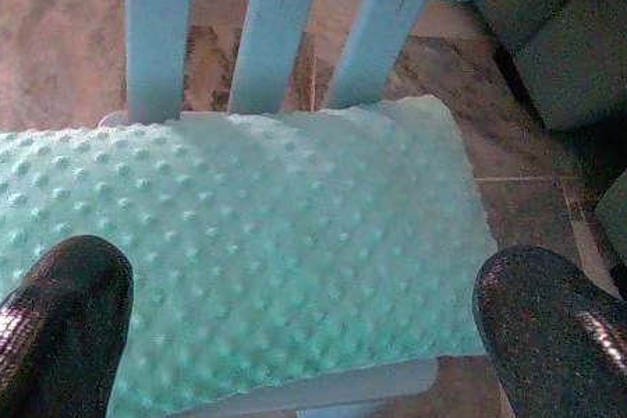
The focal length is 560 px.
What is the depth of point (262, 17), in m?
0.423
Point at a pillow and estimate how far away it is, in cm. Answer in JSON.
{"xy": [219, 248], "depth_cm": 39.2}
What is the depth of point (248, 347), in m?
0.393
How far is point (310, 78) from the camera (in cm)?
95.3
